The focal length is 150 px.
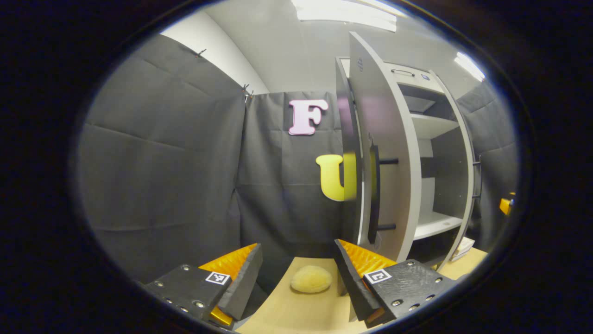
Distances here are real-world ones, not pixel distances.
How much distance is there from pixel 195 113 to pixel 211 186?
477mm

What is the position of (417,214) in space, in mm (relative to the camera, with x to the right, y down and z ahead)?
(142, 59, 121)

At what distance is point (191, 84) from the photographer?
1.840ft

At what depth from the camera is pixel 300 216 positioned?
0.877m

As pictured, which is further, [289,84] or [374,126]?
[289,84]

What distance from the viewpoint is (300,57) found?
1.734 meters

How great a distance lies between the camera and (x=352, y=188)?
459 mm

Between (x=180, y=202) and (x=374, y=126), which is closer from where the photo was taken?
(x=374, y=126)

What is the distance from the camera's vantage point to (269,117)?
3.407 feet

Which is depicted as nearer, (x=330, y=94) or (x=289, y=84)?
(x=330, y=94)

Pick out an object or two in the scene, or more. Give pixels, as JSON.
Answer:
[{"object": "cabinet", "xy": [440, 153]}, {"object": "worktop", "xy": [296, 311]}]

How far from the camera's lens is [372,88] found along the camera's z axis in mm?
220

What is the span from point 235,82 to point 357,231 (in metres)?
1.368

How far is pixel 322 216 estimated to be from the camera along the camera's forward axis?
85.8 centimetres

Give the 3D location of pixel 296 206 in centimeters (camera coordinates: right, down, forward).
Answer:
(0.7, 25.6, 88.8)

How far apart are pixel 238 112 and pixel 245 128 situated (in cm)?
16.4

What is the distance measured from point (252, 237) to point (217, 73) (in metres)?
1.352

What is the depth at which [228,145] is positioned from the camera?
34.92 inches
